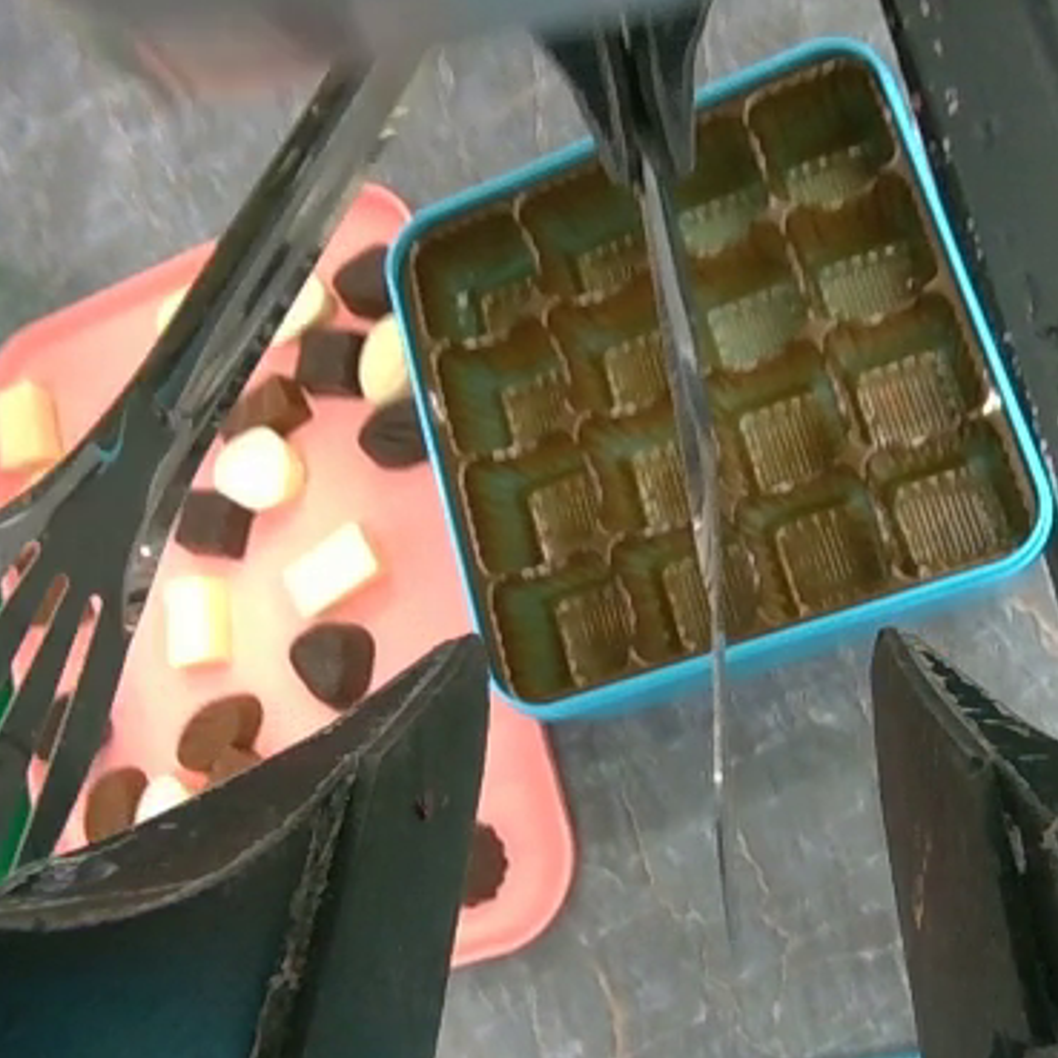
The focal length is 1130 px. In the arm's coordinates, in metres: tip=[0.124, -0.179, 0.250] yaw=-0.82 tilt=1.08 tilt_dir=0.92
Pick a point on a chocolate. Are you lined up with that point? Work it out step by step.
Chocolate: at (334, 655)
Where the gripper would land if lowered vertically: (904, 701)
Error right in the picture: about -0.210 m
Error up in the picture: about 0.018 m
Picture right, in the arm's axes = (cos(yaw), sin(yaw)) = (cos(-0.82), sin(-0.82)) = (0.682, -0.731)
Picture up, in the arm's axes = (-sin(yaw), cos(yaw)) = (0.731, 0.682)
Move = error right * picture right + error up * picture up = -0.210 * (0.682, -0.731) + 0.018 * (0.731, 0.682) = (-0.130, 0.166) m
Target = tip + move = (0.124, -0.179) + (-0.130, 0.166) = (-0.006, -0.013) m
Length of the move = sqrt((-0.130)^2 + 0.166^2) = 0.211 m
Lined up (within 0.02 m)? 0.211 >= 0.02, so no
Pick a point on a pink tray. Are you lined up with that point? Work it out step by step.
Pink tray: at (84, 348)
Where the gripper would land if lowered vertically: (904, 701)
Error right in the picture: about -0.350 m
Error up in the picture: about 0.157 m
Picture right, in the arm's axes = (cos(yaw), sin(yaw)) = (cos(-0.82), sin(-0.82)) = (0.682, -0.731)
Picture up, in the arm's axes = (-sin(yaw), cos(yaw)) = (0.731, 0.682)
Move = error right * picture right + error up * picture up = -0.350 * (0.682, -0.731) + 0.157 * (0.731, 0.682) = (-0.124, 0.363) m
Target = tip + move = (0.124, -0.179) + (-0.124, 0.363) = (0.000, 0.184) m
Length of the move = sqrt((-0.124)^2 + 0.363^2) = 0.384 m
Lined up (within 0.02 m)? 0.384 >= 0.02, so no
